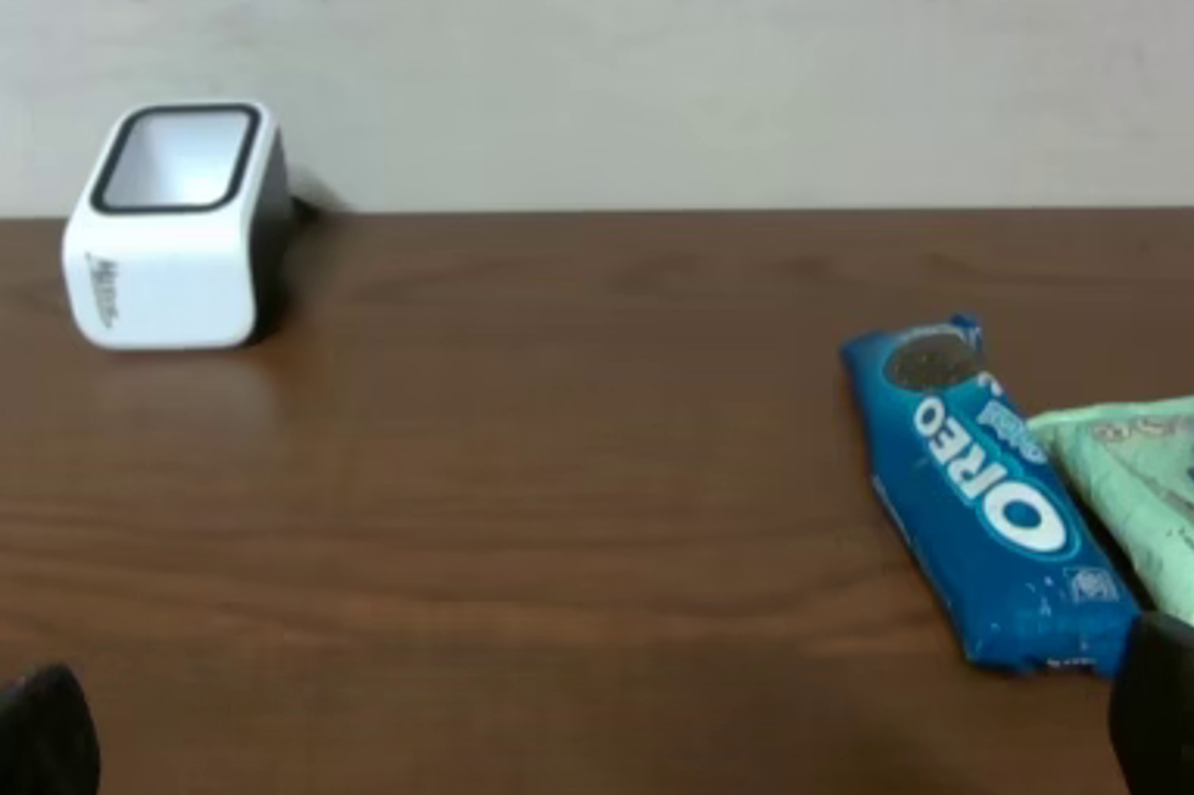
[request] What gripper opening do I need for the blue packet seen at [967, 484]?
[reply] 5.3 cm
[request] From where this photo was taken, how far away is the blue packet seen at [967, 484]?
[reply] 33.8 cm
